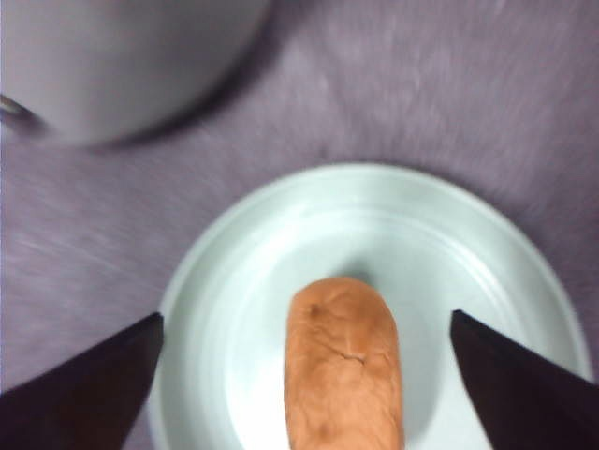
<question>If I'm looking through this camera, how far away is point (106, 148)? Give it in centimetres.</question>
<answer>Somewhere near 27.6 centimetres.</answer>
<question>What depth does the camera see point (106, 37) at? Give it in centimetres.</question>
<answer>About 17.4 centimetres.</answer>
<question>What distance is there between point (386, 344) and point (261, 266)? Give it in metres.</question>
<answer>roughly 0.084 metres</answer>
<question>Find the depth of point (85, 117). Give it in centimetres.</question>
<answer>About 21.0 centimetres from the camera.</answer>
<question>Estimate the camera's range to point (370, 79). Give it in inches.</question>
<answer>That's 9.8 inches.</answer>
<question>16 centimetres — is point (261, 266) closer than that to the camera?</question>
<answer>Nope.</answer>
